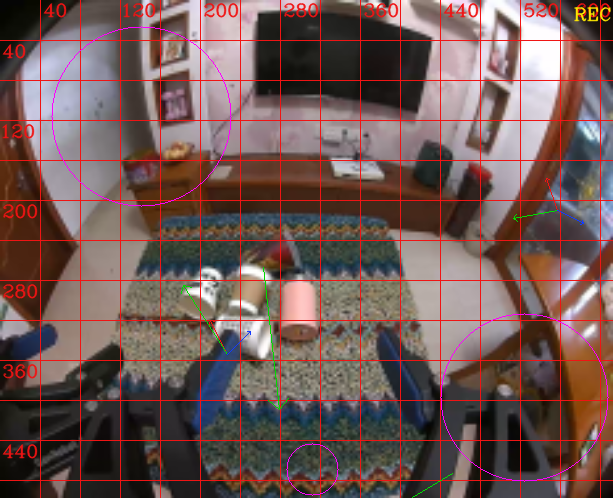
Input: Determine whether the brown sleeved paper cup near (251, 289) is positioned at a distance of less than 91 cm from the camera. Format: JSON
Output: {"estimate": true}
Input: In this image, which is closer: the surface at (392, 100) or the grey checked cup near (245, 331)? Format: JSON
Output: {"estimate": "grey checked cup near (245, 331)"}
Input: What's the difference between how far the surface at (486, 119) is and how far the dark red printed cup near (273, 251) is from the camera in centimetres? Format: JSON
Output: {"estimate_cm": 68.2}
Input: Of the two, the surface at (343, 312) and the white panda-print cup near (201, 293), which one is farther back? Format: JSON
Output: {"estimate": "surface at (343, 312)"}
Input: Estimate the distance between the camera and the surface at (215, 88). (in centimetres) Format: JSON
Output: {"estimate_cm": 111.3}
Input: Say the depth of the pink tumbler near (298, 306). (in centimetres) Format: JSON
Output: {"estimate_cm": 38.4}
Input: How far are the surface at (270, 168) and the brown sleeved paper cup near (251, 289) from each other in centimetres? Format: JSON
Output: {"estimate_cm": 123.2}
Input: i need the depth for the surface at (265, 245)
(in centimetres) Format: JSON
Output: {"estimate_cm": 45.9}
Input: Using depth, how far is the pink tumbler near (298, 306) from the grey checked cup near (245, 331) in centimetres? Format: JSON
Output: {"estimate_cm": 9.5}
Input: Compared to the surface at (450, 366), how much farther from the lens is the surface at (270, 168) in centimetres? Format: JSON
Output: {"estimate_cm": 40.2}
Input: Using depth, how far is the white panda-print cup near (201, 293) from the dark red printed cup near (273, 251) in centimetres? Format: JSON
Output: {"estimate_cm": 15.8}
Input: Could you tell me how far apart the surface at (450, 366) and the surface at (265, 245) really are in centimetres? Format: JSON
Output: {"estimate_cm": 113.6}
